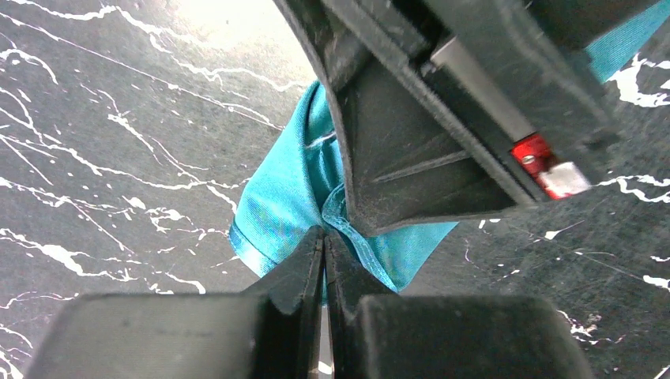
Between the spot at column 103, row 264 and the spot at column 490, row 236, the one that lies farther from the camera is the spot at column 103, row 264.
Straight-line distance, the spot at column 103, row 264 to the spot at column 490, row 236: 0.222 metres.
The depth of the spot at column 390, row 215 is 0.131 metres.
The picture puts the spot at column 597, row 260 at a depth of 0.169 metres.
